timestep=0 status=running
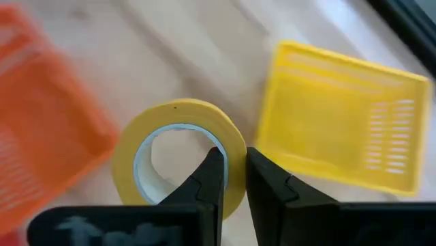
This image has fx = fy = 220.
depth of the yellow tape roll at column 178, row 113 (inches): 3.9
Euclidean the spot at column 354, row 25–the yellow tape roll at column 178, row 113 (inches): 11.2
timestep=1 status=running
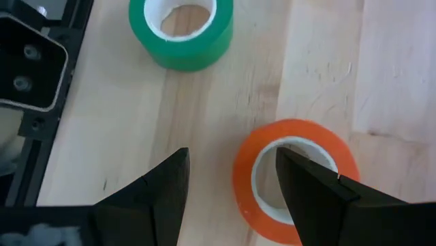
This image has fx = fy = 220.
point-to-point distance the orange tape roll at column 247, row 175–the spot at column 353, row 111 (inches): 3.1
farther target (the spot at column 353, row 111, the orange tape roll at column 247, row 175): spot at column 353, row 111
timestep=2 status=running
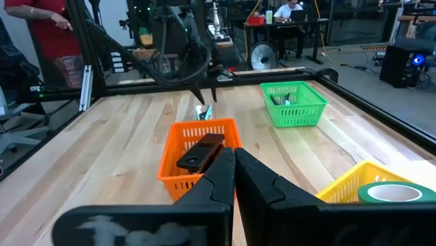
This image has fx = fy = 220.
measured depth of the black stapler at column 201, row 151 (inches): 12.4
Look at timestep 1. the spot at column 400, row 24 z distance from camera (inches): 5.5
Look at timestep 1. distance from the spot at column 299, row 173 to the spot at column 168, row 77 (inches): 4.0
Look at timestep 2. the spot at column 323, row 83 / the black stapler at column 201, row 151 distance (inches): 21.7
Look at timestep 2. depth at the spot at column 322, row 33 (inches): 141.8
